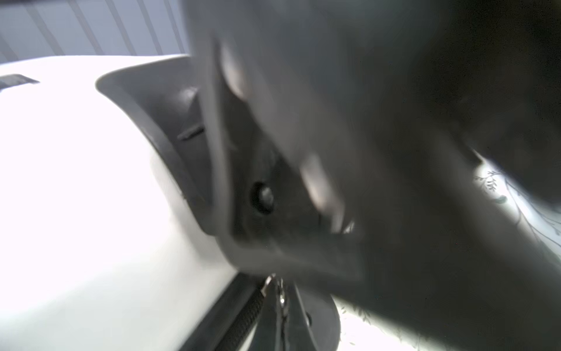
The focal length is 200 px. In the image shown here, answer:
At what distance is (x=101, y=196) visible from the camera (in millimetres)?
60

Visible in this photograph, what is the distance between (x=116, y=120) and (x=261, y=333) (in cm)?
8.3

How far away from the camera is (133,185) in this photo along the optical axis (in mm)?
65

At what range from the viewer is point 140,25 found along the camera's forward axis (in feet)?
1.365

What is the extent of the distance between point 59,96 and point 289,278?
10.4 centimetres

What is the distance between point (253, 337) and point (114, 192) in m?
0.061

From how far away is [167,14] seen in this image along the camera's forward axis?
1.473 feet

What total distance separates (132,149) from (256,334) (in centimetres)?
7.1

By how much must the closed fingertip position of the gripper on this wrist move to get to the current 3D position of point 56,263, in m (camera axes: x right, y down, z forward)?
(-0.059, -0.029, -0.042)

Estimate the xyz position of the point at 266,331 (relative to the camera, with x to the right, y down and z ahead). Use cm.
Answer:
(-0.4, 4.5, 6.1)

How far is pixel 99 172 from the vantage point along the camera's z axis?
0.062 metres

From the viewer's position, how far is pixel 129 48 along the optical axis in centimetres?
41.4

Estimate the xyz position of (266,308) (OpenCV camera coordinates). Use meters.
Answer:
(-0.005, 0.047, 0.074)

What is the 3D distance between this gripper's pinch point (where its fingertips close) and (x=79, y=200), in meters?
0.082

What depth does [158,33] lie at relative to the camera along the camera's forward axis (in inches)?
17.57

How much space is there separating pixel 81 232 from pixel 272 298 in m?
0.066

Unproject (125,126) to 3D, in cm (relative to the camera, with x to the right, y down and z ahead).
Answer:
(-5.6, -1.6, 7.0)

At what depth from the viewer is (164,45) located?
0.463m

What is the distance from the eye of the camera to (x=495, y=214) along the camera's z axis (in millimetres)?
40
